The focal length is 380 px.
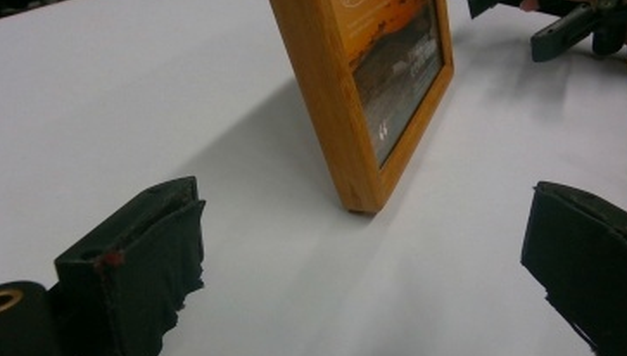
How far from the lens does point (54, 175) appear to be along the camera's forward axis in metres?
0.203

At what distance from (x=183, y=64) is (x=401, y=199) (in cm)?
20.5

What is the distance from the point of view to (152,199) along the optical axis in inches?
3.09

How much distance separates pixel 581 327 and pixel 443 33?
239mm

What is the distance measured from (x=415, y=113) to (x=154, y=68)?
200 mm

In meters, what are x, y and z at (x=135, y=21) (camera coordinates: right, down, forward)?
(-0.164, -0.145, 0.355)

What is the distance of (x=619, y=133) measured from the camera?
0.258 metres

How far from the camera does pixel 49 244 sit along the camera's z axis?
0.171 m

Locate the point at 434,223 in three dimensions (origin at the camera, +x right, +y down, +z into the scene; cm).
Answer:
(6.2, 2.4, 18.9)

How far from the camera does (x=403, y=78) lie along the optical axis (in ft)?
0.697

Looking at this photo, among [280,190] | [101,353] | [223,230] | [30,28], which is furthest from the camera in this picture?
[30,28]

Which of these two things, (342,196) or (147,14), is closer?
(342,196)

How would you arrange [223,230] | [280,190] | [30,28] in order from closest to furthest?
[223,230] < [280,190] < [30,28]

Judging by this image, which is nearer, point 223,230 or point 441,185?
point 223,230

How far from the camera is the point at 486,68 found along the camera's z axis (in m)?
0.322

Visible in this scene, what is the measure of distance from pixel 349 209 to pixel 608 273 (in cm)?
13.2

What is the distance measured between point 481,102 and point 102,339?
0.283 meters

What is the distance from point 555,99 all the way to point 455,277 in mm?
207

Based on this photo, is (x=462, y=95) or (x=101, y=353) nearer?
(x=101, y=353)

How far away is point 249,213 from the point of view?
0.190m

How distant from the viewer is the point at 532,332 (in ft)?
0.488

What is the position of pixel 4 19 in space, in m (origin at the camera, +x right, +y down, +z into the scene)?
(-0.272, -0.139, 0.343)

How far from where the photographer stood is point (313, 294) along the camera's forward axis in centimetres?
15.8
